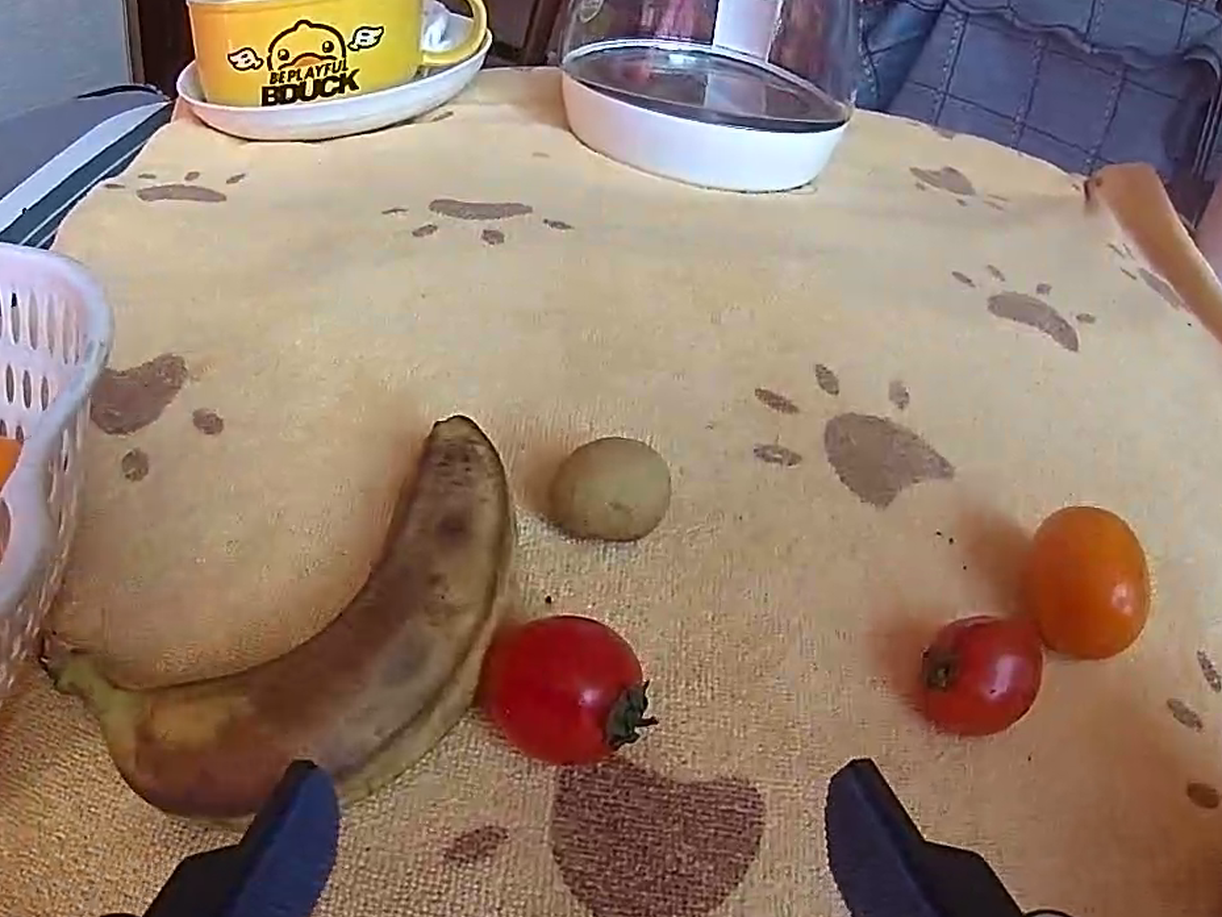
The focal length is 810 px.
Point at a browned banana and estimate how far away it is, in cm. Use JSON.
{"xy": [349, 651], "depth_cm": 14.4}
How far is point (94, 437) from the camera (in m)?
0.208
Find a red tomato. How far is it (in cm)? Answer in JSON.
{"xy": [566, 691], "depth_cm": 14.7}
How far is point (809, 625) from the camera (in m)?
0.191
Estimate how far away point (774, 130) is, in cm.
32.9
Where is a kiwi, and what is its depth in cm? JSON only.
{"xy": [612, 490], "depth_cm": 18.9}
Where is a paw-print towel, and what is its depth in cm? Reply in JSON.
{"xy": [586, 296], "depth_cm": 26.6}
